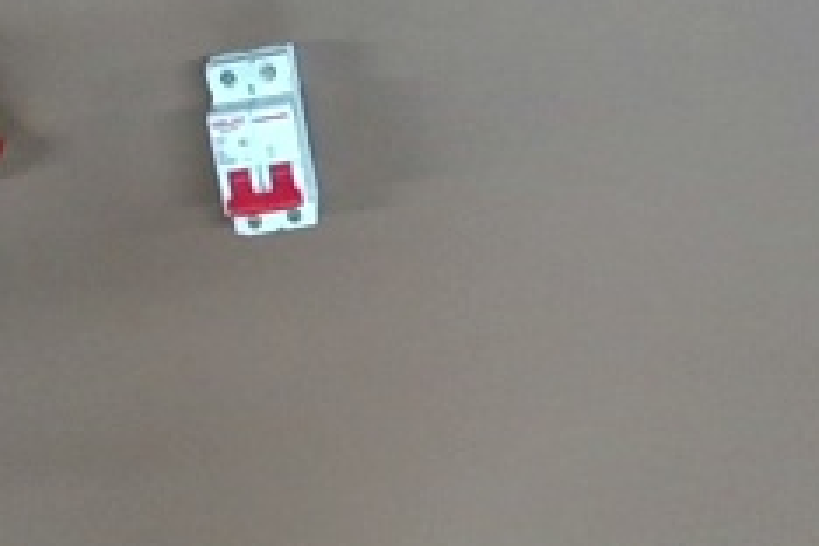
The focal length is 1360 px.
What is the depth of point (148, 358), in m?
0.649
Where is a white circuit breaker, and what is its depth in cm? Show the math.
Location: (267, 141)
Edge pixels: (245, 49), (274, 232)
Size in pixels = sqrt((274 - 245)**2 + (232 - 49)**2) = 185 px
Actual size ~ 7.8 cm
Depth = focal length * actual size / size in pixels = 1360 * 7.8 / 185 = 57.3 cm
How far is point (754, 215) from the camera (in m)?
0.624
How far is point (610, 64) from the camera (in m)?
0.611
